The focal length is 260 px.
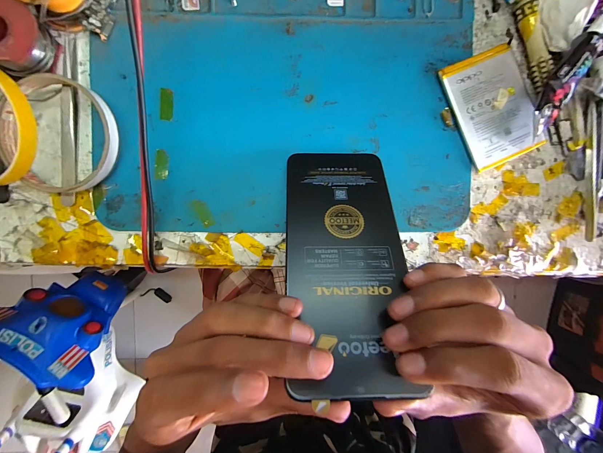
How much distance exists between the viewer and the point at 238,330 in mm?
118

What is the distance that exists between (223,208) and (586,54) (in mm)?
292

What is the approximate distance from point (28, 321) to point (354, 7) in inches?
36.06

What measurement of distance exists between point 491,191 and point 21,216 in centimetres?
37.8

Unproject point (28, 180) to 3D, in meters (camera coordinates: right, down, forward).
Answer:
(-0.201, -0.034, 0.193)

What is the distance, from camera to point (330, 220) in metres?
0.17

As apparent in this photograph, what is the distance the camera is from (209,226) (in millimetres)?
208

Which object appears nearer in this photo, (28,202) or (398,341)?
(398,341)

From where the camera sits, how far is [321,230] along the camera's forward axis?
16.7cm

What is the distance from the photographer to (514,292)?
3.727ft

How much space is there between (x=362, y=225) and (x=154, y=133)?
0.17 metres

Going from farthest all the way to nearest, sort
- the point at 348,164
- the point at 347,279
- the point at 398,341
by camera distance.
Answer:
the point at 348,164, the point at 347,279, the point at 398,341

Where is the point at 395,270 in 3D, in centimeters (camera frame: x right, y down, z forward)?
(5.5, 2.6, 15.4)

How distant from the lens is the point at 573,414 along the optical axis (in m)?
1.05

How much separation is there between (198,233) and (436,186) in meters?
0.20

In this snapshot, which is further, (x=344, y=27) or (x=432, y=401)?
(x=344, y=27)

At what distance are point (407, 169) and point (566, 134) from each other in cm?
12.9

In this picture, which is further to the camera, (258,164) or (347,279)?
(258,164)

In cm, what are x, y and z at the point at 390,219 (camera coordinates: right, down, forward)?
(5.9, -0.5, 17.4)

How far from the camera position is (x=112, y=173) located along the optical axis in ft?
0.66

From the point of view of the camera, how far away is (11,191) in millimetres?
203

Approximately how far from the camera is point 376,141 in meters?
0.21

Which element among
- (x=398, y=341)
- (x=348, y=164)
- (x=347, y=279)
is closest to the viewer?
(x=398, y=341)
